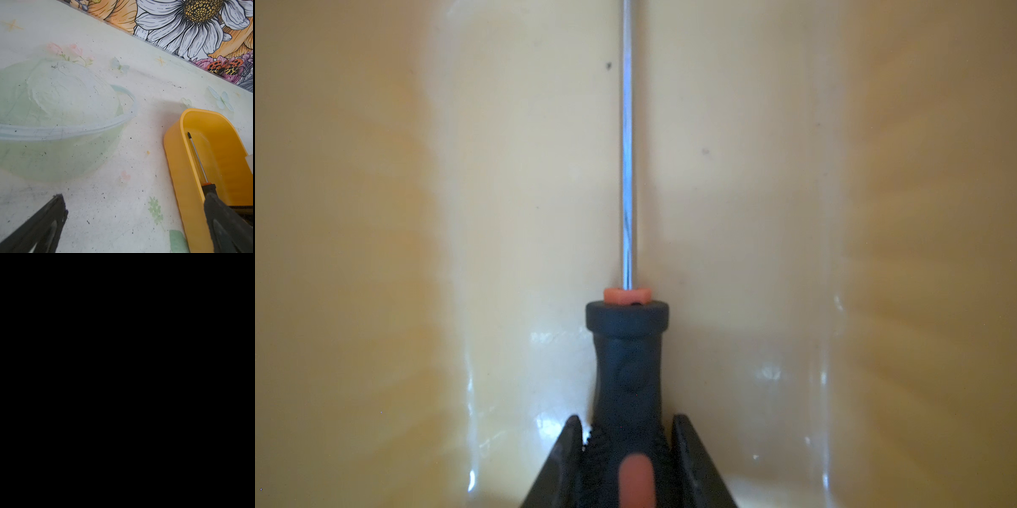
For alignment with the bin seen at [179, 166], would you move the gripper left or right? right
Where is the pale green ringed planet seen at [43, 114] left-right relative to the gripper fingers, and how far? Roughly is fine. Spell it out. left thirteen centimetres
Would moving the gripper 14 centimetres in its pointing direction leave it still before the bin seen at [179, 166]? no
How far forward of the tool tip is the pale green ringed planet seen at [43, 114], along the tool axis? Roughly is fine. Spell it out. thirteen centimetres
